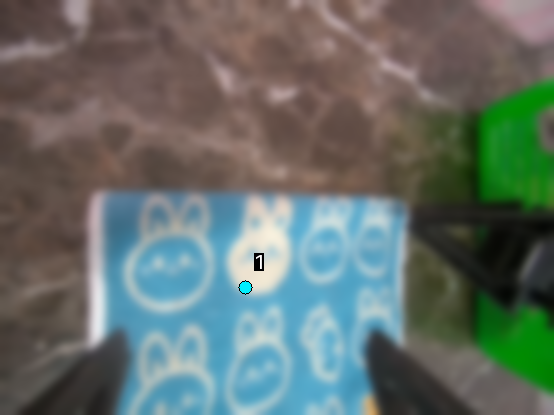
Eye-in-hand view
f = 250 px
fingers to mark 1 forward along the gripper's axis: 0.065 metres.
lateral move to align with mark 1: Right by 0.002 metres.
